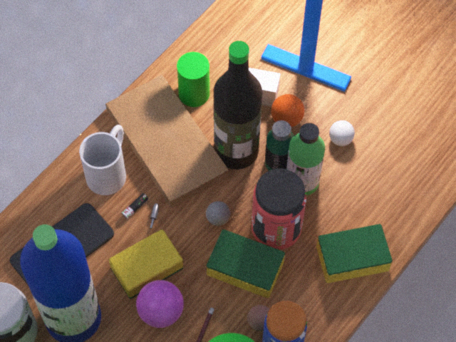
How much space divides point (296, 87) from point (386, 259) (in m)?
0.37

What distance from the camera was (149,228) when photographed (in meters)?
1.75

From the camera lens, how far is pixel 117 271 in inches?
66.10

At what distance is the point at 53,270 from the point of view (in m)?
1.44

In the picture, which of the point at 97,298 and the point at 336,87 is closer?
the point at 97,298

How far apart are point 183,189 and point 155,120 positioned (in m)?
0.14

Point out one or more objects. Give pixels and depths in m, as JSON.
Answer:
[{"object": "bottle", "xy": [61, 284], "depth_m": 1.455}]

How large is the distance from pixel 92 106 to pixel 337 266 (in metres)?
1.13

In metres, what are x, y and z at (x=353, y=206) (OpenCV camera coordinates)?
(0.206, 0.059, 1.774)

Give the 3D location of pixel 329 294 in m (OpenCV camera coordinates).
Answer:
(0.161, 0.195, 1.701)

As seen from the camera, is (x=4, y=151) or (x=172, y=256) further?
(x=4, y=151)

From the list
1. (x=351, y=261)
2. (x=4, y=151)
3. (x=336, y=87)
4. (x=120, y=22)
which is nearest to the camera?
(x=351, y=261)

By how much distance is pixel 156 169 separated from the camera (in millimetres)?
1775

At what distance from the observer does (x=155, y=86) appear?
6.072ft

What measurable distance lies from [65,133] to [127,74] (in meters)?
0.22

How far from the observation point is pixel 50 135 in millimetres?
2611

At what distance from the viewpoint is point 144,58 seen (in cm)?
271.5

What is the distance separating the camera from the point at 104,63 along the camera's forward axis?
2709 millimetres
